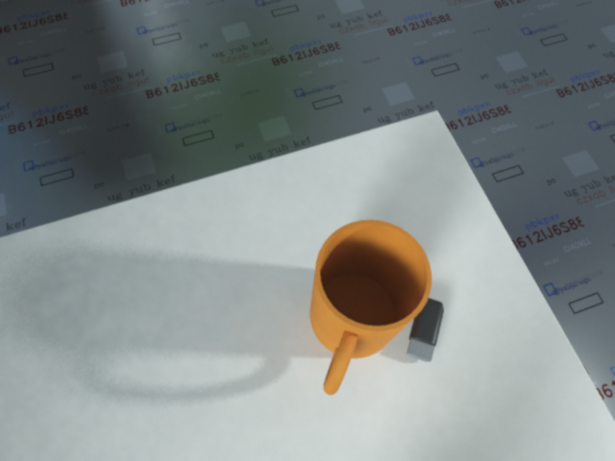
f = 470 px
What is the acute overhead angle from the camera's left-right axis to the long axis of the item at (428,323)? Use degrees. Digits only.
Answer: 71
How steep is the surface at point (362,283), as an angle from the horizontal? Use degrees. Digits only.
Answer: 0
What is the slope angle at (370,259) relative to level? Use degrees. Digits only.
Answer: 90
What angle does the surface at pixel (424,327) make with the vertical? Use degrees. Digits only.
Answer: 88
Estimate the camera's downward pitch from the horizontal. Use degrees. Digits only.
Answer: 66
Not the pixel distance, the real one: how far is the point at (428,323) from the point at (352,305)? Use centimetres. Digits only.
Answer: 6.3
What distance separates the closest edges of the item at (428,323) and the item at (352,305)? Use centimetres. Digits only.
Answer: 1.2
